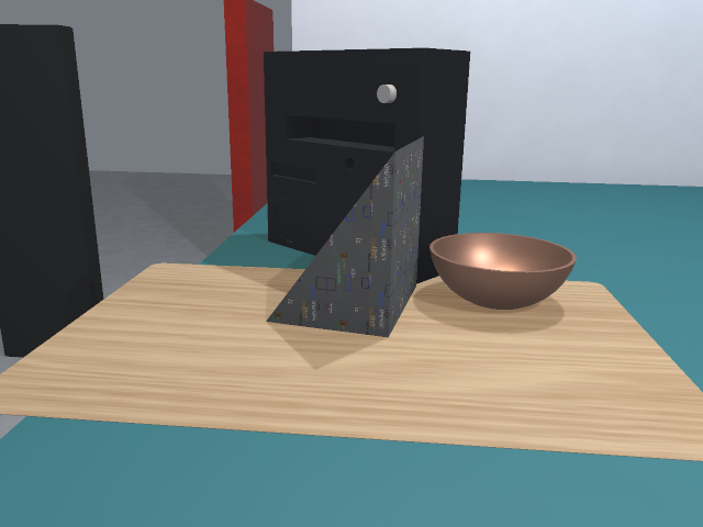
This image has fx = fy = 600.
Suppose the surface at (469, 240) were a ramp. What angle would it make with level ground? about 75 degrees
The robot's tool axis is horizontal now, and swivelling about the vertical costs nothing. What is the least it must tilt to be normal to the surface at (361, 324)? about 0 degrees
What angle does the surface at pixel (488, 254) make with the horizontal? about 61 degrees
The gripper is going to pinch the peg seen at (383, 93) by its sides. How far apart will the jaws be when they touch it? about 1.5 cm
